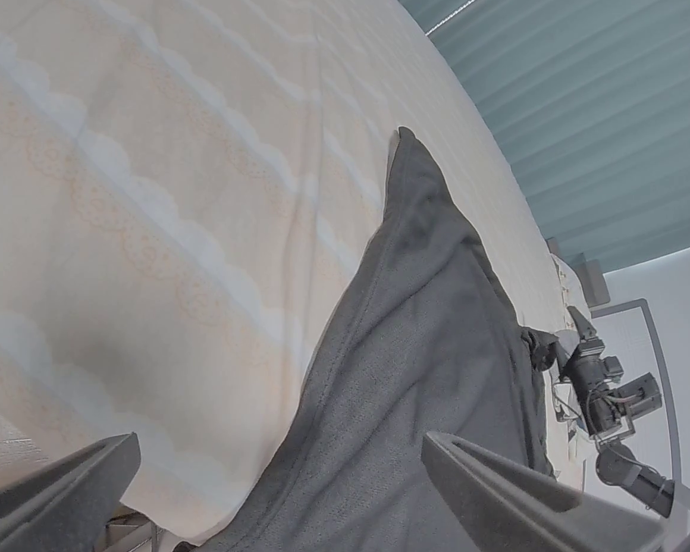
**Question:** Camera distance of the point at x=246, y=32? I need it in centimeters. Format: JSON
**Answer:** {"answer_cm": 19.8}

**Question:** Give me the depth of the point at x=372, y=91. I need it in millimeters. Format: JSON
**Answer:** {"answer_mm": 328}

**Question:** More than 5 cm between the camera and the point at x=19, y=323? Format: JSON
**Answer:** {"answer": true}

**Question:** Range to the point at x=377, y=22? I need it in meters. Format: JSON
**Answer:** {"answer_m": 0.510}

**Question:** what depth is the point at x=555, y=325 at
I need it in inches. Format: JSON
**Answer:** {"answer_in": 36.7}

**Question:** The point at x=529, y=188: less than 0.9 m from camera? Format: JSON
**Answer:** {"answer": false}

